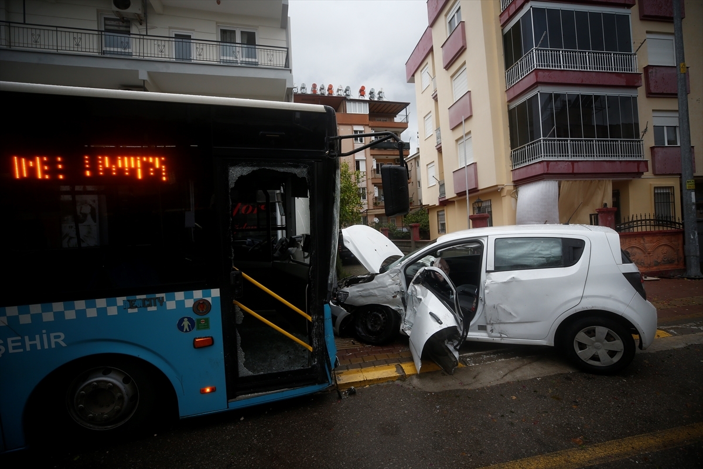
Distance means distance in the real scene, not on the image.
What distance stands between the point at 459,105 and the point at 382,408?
16641 mm

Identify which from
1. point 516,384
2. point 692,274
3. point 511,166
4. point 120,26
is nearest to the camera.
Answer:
point 516,384

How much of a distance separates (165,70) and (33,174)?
380 inches

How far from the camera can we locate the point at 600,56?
13.8 meters

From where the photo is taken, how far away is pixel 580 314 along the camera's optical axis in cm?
392

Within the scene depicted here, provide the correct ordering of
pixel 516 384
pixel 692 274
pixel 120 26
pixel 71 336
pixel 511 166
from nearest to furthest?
pixel 71 336, pixel 516 384, pixel 692 274, pixel 120 26, pixel 511 166

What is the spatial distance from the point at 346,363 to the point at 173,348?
7.11 ft

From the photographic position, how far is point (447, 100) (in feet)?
61.0

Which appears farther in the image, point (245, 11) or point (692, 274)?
point (245, 11)

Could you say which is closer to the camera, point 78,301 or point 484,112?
point 78,301

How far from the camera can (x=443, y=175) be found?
21266 mm

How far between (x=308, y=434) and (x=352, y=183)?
1473 cm

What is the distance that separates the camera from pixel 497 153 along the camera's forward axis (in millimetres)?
14820

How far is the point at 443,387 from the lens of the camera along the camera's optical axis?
371cm

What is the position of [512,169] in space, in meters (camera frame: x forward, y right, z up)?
(14.75, 6.93, 2.82)

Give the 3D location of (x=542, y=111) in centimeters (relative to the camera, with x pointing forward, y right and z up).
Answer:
(1336, 747, 481)

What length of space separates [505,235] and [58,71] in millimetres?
12612

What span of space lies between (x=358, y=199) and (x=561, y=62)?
32.4 feet

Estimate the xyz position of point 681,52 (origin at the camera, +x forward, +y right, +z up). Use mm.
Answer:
(9648, 9292, 5129)

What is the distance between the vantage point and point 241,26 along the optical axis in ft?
41.4

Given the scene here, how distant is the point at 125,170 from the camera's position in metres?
2.71

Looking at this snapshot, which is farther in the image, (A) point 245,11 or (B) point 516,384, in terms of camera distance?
(A) point 245,11

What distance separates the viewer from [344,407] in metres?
3.40
